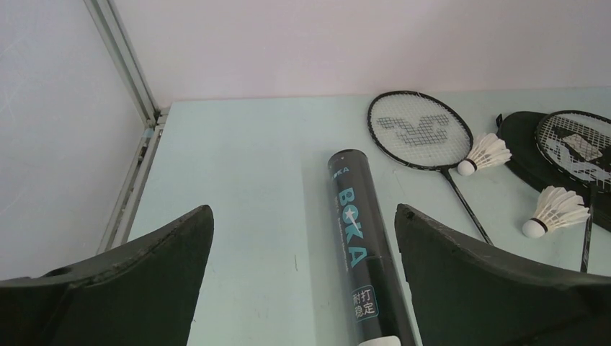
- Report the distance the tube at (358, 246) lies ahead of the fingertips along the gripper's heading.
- approx. 9.6 cm
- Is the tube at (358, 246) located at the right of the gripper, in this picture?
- yep
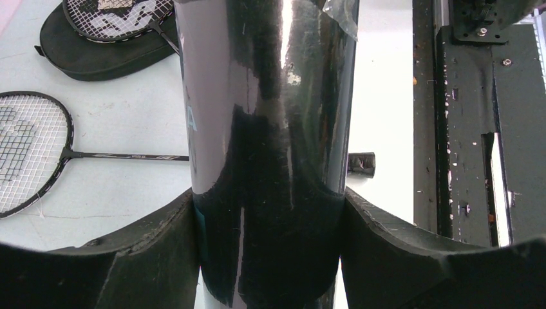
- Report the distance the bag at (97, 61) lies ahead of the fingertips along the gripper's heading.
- approx. 29.8 cm
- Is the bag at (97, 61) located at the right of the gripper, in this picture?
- nope
